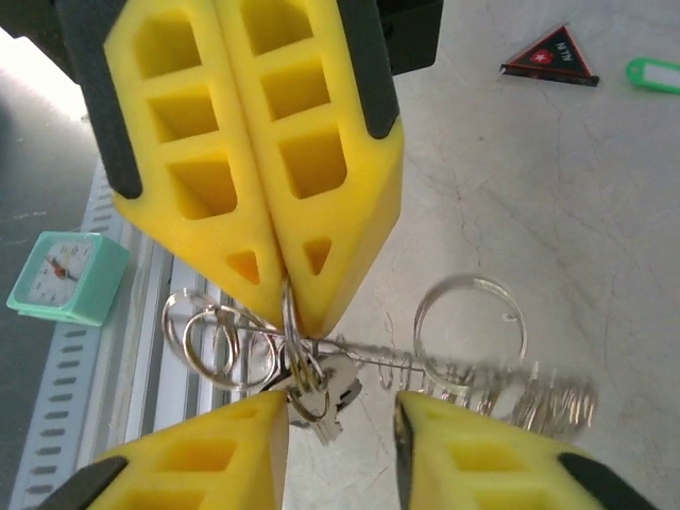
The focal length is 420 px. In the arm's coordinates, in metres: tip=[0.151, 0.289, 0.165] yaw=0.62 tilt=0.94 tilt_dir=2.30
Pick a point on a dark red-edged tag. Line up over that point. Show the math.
Dark red-edged tag: pixel (554, 58)
Spot straight below the gripper: (383, 447)
Offset right in the image ≈ 0.146 m
Offset up in the image ≈ 0.267 m
Image right, in the arm's axes = (cos(yaw), sin(yaw)) = (cos(0.62), sin(0.62)) = (0.814, 0.581)
Image up, in the arm's axes = (-sin(yaw), cos(yaw)) = (-0.581, 0.814)
Move = offset right * image right + offset up * image up = 0.146 * (0.814, 0.581) + 0.267 * (-0.581, 0.814) = (-0.036, 0.302) m
Goal = tip + move = (0.151, 0.289) + (-0.036, 0.302) = (0.115, 0.591) m
Distance to move = sqrt((-0.036)^2 + 0.302^2) = 0.304 m
Lined up before moving (within 0.02 m)? 0.304 >= 0.02, so no
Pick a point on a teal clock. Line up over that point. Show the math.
Teal clock: pixel (71, 273)
Spot straight below the gripper: (383, 447)
Offset right in the image ≈ -0.208 m
Offset up in the image ≈ 0.112 m
Image right, in the arm's axes = (cos(yaw), sin(yaw)) = (cos(0.62), sin(0.62)) = (0.814, 0.581)
Image up, in the arm's axes = (-sin(yaw), cos(yaw)) = (-0.581, 0.814)
Move = offset right * image right + offset up * image up = -0.208 * (0.814, 0.581) + 0.112 * (-0.581, 0.814) = (-0.234, -0.030) m
Goal = tip + move = (0.151, 0.289) + (-0.234, -0.030) = (-0.083, 0.259) m
Distance to move = sqrt((-0.234)^2 + (-0.030)^2) = 0.236 m
Lined up before moving (within 0.02 m)? 0.236 >= 0.02, so no
